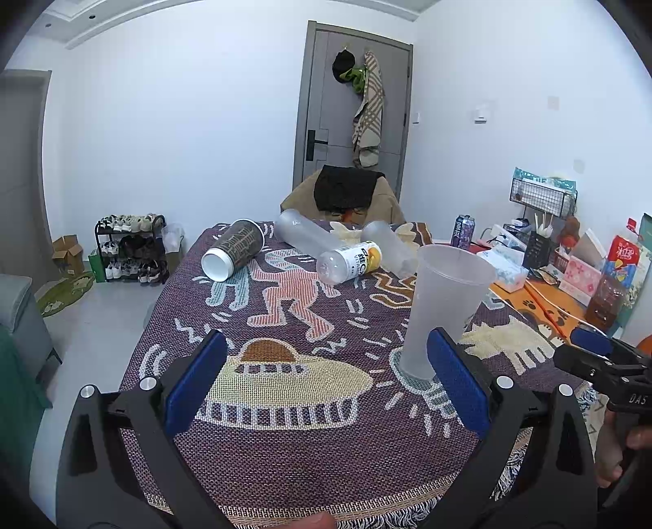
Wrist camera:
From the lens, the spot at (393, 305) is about 0.416 m away.
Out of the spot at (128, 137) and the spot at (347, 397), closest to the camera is the spot at (347, 397).
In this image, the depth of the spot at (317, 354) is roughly 0.299 m.
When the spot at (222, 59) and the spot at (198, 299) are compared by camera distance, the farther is the spot at (222, 59).
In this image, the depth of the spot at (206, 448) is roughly 0.164 m.
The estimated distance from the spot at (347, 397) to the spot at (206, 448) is 0.159 m.
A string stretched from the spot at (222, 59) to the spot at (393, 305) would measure 1.978 m.
